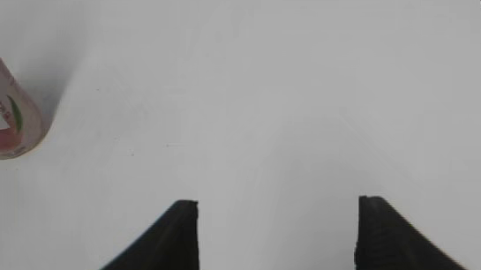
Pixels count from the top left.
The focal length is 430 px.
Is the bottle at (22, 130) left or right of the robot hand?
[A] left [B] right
[A]
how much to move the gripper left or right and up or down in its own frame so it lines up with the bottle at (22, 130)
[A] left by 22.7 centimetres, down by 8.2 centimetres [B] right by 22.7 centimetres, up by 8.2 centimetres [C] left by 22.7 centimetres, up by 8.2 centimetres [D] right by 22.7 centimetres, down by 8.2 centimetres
[A]
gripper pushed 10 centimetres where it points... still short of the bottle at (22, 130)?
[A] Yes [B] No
[A]
